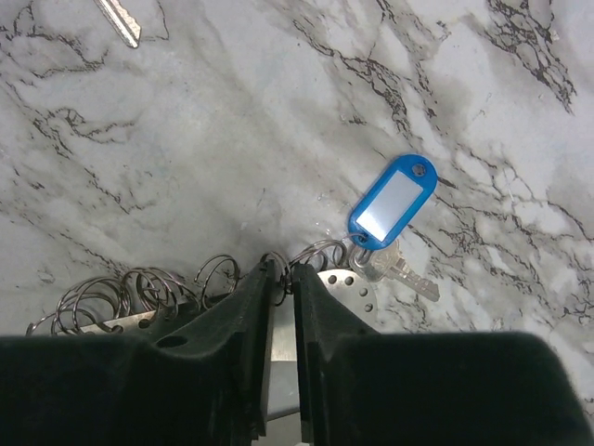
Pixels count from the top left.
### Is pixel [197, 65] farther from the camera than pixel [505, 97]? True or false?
False.

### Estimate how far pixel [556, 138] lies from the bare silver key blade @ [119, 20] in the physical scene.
About 20.6 cm.

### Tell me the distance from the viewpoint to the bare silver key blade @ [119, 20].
About 13.6 cm.

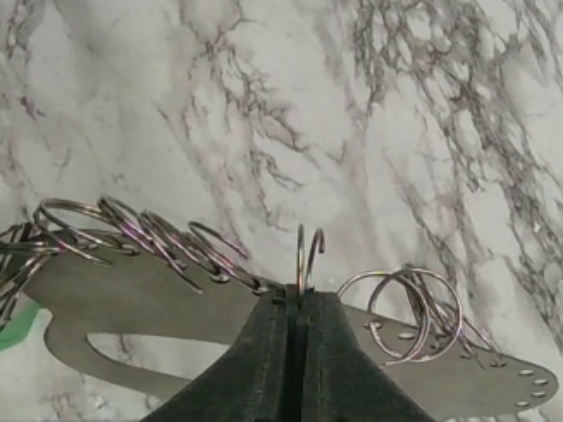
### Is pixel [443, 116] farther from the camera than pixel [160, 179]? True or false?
True.

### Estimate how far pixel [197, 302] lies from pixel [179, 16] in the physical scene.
About 29.5 cm.

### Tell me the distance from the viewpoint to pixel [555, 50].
About 57.1 cm.

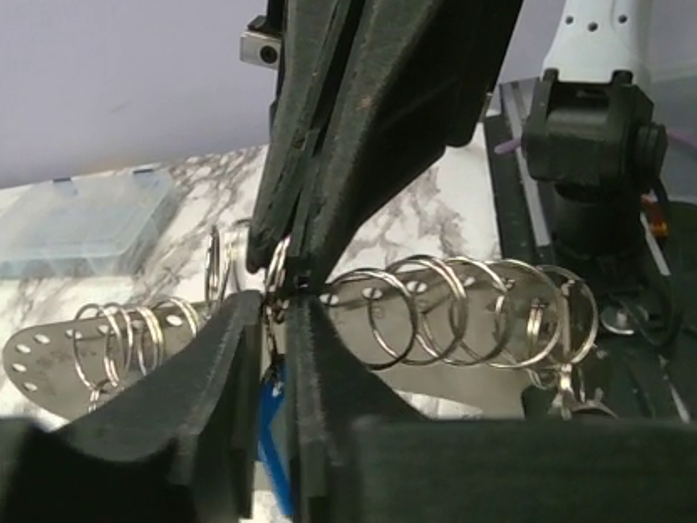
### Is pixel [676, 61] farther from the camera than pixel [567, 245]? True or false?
True.

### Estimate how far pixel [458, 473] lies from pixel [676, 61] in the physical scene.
About 81.3 cm.

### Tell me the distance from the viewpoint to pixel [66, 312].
About 63.8 cm.

